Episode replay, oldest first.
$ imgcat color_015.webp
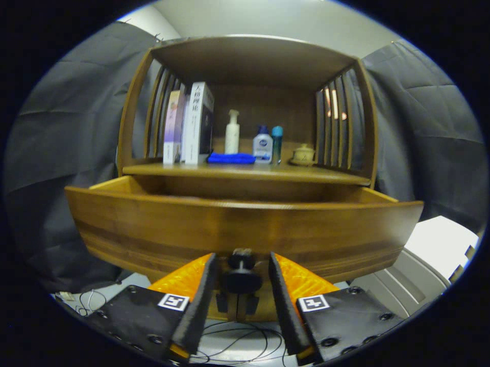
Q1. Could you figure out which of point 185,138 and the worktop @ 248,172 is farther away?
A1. Point 185,138

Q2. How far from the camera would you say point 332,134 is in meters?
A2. ~0.460 metres

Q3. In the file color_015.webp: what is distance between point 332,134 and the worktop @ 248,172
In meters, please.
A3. ~0.353 metres

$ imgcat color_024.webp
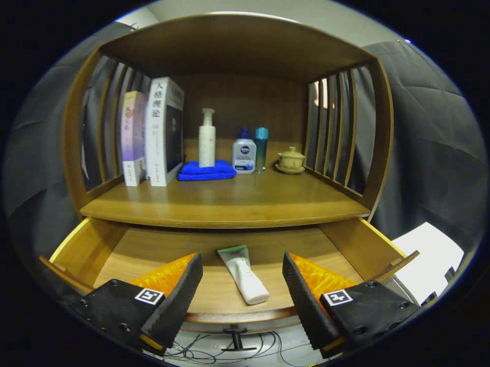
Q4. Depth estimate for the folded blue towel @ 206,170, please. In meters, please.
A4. ~0.378 metres

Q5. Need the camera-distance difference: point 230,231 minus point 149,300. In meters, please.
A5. ~0.311 metres

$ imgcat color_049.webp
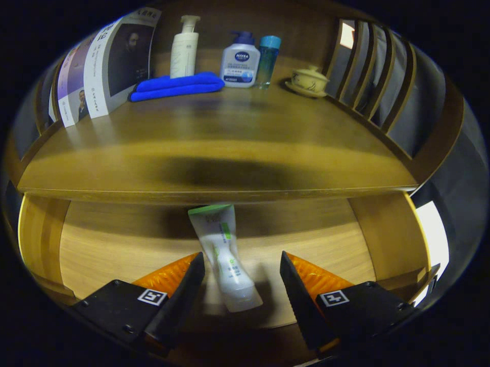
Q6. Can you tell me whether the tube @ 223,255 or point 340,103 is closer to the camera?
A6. The tube @ 223,255

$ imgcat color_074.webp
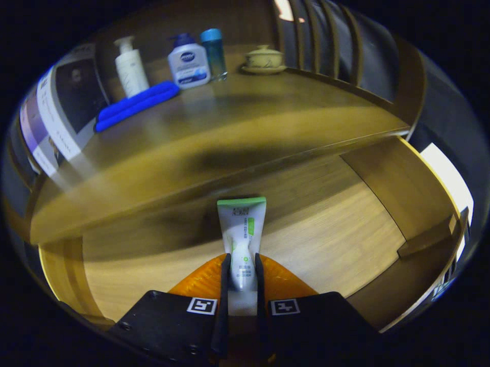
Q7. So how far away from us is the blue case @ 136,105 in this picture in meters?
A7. ~0.173 metres

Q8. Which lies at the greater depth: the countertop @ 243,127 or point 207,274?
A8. The countertop @ 243,127

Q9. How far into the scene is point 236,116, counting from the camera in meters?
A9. ~0.133 metres

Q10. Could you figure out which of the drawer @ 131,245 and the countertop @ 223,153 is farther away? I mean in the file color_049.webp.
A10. The drawer

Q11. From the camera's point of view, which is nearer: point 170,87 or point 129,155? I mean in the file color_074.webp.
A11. Point 129,155

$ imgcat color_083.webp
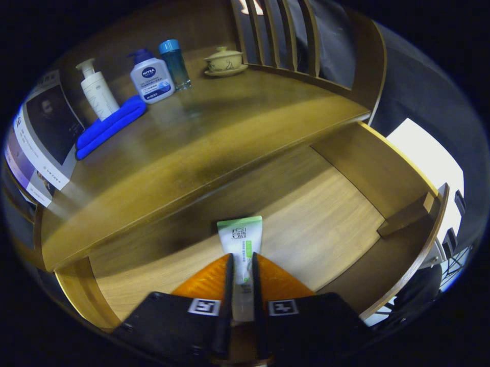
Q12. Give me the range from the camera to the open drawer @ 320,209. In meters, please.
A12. ~0.206 metres

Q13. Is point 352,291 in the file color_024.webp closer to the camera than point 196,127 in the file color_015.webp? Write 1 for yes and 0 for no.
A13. 1

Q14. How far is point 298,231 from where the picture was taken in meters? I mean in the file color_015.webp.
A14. ~0.137 metres

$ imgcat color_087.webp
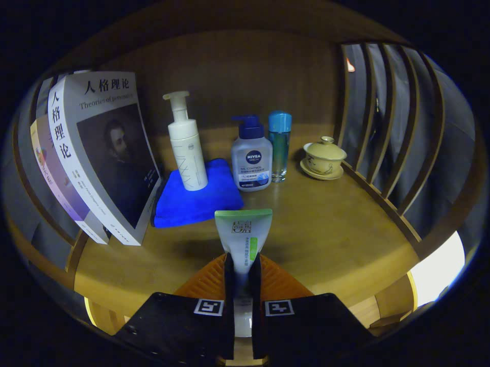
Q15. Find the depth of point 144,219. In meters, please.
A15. ~0.211 metres

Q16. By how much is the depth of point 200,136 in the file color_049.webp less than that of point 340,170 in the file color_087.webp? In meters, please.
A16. 0.175 metres

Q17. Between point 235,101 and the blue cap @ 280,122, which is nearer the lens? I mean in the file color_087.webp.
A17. The blue cap @ 280,122

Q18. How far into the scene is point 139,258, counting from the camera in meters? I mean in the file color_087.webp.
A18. ~0.168 metres

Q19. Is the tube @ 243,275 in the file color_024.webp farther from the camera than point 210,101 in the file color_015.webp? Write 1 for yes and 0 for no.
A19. 0

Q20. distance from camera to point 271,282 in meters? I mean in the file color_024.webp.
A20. ~0.226 metres

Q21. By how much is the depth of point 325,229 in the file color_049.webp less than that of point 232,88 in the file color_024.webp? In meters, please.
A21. 0.259 metres

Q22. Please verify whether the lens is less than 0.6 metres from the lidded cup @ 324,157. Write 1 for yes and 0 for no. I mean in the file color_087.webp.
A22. 1

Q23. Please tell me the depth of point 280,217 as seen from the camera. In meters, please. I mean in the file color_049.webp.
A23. ~0.216 metres

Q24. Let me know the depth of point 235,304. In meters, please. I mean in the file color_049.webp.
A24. ~0.115 metres

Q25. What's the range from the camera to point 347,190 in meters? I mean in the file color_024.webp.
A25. ~0.325 metres

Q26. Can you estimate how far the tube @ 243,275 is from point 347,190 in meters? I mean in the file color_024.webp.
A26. ~0.292 metres

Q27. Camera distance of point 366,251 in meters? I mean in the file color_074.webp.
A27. ~0.144 metres

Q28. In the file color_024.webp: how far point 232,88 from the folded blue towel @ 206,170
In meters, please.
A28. ~0.340 metres

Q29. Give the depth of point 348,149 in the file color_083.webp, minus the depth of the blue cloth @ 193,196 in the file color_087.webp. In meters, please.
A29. -0.045 metres

